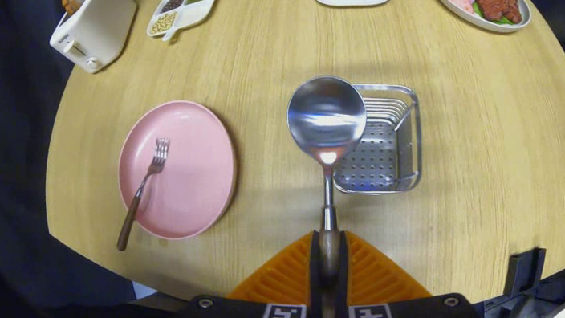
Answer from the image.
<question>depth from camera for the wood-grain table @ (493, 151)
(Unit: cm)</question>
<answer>24.8</answer>
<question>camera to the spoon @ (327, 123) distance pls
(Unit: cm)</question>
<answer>14.2</answer>
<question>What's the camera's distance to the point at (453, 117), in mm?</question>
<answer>271</answer>
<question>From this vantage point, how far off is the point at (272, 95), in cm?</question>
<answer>34.4</answer>
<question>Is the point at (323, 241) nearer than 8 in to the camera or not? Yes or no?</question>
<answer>yes</answer>
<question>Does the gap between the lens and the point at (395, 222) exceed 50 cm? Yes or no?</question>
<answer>no</answer>
